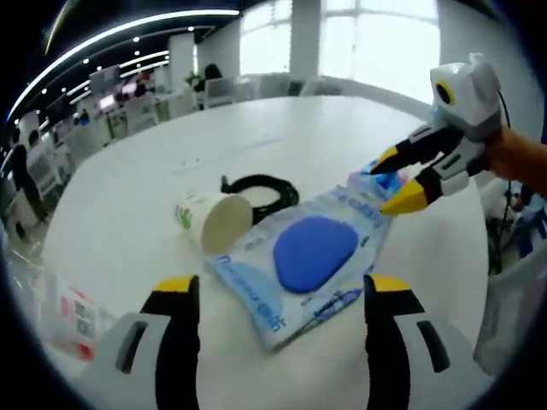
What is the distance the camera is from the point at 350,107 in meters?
0.925

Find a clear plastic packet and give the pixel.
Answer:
[303,261]

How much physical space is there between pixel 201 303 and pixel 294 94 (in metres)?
2.636

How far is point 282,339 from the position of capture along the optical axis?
0.380 ft

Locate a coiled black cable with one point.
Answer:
(260,189)

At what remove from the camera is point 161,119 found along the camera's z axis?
7.516 ft

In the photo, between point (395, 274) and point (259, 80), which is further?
point (259, 80)

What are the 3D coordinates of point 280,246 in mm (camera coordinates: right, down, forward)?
(7, 44, 191)

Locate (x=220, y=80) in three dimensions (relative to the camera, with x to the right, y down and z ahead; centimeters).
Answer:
(-75.8, -171.8, 201.9)

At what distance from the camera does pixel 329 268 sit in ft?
0.562

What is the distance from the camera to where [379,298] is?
0.245 ft

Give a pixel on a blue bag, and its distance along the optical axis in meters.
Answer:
[386, 178], 0.273 meters

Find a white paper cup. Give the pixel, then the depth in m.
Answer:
[212, 220], 0.158 m

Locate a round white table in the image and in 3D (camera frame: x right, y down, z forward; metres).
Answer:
(127, 222), at (-0.240, 0.031, 0.228)

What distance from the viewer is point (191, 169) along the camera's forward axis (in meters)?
0.342

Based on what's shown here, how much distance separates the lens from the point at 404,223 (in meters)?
0.226

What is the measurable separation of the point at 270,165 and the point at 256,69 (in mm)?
3949

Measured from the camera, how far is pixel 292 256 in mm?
182

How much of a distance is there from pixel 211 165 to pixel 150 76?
19.111ft

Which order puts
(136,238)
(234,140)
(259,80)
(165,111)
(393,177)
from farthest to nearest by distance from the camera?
(165,111)
(259,80)
(234,140)
(393,177)
(136,238)

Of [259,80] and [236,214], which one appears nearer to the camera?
[236,214]

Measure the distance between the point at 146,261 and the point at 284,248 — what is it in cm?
17.4
